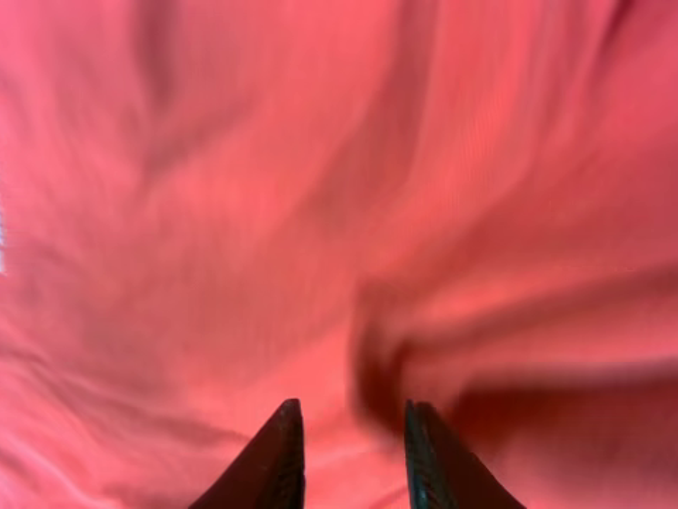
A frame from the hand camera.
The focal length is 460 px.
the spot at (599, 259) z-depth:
13.1 cm
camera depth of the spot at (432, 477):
6.6 cm
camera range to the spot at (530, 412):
15.1 cm
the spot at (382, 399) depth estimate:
16.6 cm
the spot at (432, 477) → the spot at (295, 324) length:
10.5 cm
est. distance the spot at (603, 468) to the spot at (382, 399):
7.8 cm
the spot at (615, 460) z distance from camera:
14.7 cm
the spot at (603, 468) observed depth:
14.9 cm
